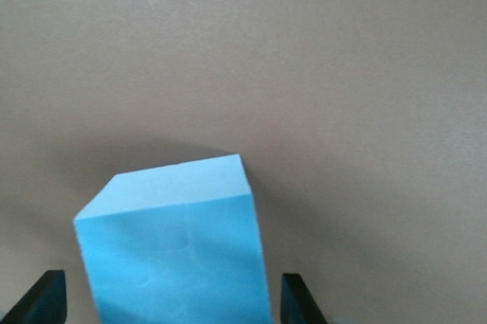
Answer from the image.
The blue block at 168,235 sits 5.2 centimetres from the gripper's fingertips.
